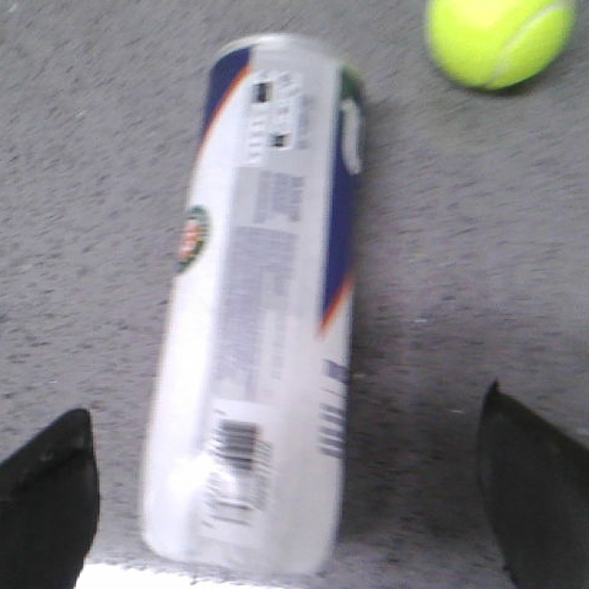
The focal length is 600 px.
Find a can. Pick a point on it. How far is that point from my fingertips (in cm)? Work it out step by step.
Where the fingertips would meet: at (291, 446), depth ≈ 11.7 cm
Can: at (246, 432), depth ≈ 20.5 cm
Ahead = object depth - fingertip depth = 20.5 - 11.7 = 8.8 cm
Right of the fingertips ≈ -1.3 cm
Down from the fingertips ≈ 2.0 cm
Straight-line distance = sqrt(ahead^2 + right^2 + down^2) = sqrt(8.8^2 + (-1.3)^2 + 2.0^2) = 9.1 cm
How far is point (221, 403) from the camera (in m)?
0.21
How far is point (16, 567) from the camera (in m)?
0.08
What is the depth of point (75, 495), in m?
0.10
